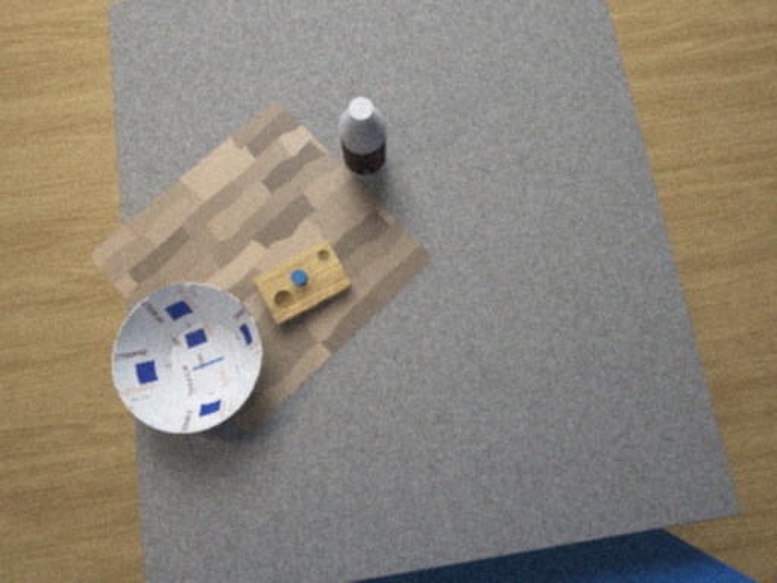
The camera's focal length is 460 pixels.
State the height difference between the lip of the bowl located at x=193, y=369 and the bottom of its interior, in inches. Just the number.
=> 2.6
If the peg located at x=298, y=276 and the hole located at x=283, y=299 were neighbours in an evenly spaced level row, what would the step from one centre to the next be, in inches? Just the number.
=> 1.5
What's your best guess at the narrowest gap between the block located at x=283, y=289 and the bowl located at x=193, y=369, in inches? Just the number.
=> 1.5
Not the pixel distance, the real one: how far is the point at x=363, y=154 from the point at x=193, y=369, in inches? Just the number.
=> 15.2
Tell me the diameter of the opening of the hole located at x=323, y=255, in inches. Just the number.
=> 0.7
